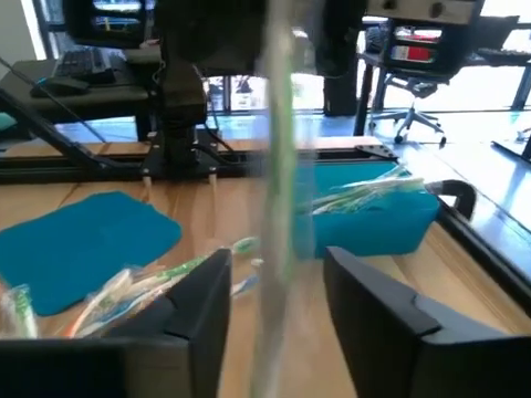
gripper to the teal bin at (381, 231): go left or go right? -> right
how far in front of the tool tip is the teal bin at (381, 231), along the approach
Measure in inches. Roughly is fine. Leave out the unit. -> 11
